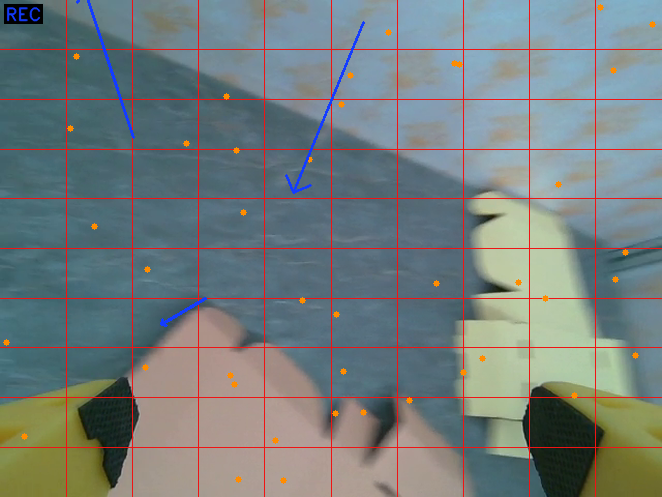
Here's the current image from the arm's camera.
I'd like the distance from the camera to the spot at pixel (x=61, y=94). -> 309 mm
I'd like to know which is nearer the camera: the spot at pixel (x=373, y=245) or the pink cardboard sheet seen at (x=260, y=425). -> the pink cardboard sheet seen at (x=260, y=425)
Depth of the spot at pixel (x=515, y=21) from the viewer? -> 325 mm
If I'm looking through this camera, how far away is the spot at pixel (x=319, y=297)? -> 369 mm
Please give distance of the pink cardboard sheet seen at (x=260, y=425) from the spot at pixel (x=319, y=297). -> 121 mm
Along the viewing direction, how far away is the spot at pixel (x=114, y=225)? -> 300 mm
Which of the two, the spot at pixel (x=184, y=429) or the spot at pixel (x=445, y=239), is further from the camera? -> the spot at pixel (x=445, y=239)
